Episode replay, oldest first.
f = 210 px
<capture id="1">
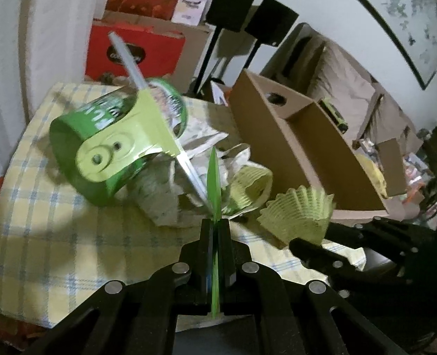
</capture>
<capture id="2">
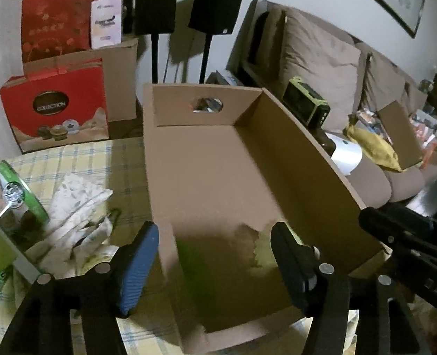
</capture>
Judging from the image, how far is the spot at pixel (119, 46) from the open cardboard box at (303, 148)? 547 mm.
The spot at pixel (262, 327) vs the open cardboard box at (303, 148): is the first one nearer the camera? Yes.
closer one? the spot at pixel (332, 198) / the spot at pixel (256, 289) The spot at pixel (256, 289).
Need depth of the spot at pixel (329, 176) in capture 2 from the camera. 261 mm.
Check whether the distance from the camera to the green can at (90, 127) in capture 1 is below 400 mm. Yes.
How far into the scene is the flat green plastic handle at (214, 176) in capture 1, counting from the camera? 141 mm.
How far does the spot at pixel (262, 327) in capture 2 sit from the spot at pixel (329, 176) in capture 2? 212 mm.
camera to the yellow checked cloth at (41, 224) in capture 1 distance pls 167 mm.
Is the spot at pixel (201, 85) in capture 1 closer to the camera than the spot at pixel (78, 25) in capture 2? No.
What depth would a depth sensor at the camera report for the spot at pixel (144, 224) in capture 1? 222 mm.
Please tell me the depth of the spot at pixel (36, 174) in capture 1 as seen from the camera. 194 mm.
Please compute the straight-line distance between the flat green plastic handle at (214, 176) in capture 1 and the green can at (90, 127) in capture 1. 113 mm.
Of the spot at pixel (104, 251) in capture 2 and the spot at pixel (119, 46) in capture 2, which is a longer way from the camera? The spot at pixel (119, 46) in capture 2.
